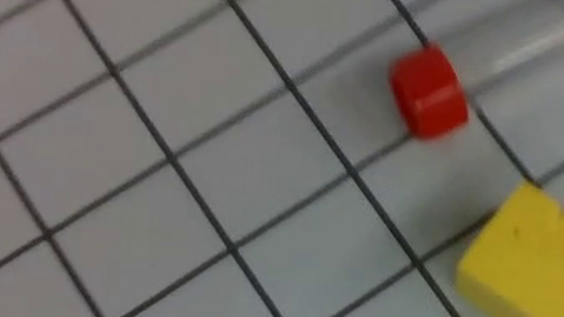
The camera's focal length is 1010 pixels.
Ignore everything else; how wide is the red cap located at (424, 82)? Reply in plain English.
It measures about 22 mm.
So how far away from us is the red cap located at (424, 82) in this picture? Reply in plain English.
Roughly 330 mm from the viewpoint.
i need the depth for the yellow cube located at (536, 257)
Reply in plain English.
Around 301 mm.
